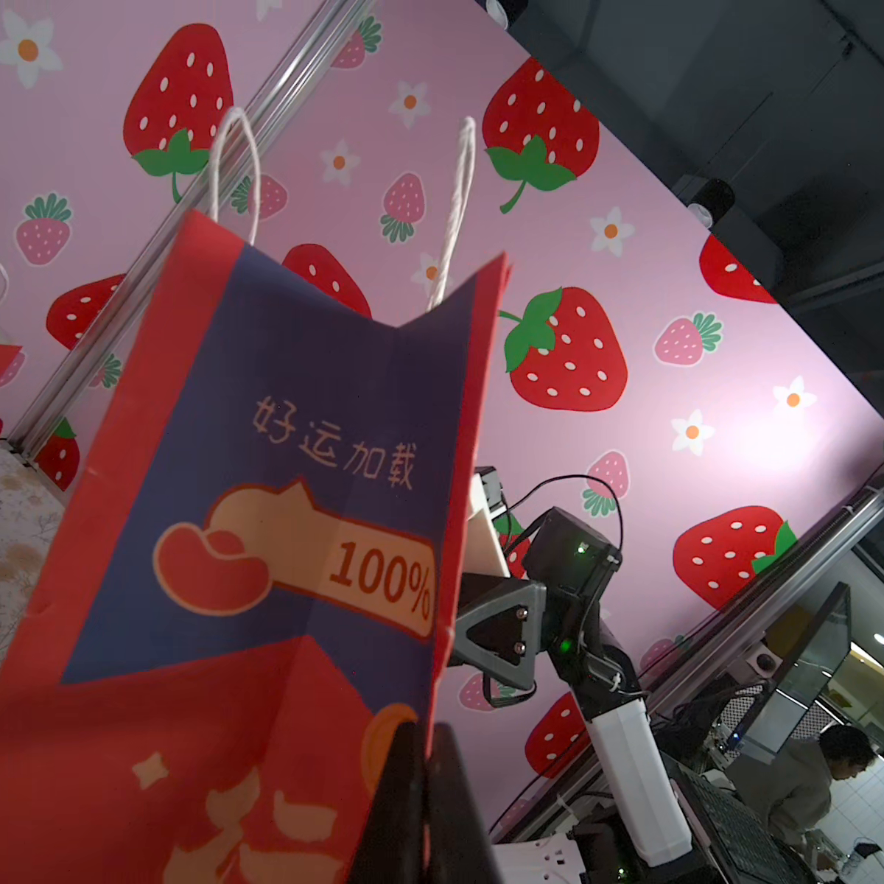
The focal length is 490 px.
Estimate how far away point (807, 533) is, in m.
0.698
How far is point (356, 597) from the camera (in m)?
0.113
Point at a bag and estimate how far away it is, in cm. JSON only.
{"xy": [232, 642], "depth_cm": 11.5}
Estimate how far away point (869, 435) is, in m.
0.672
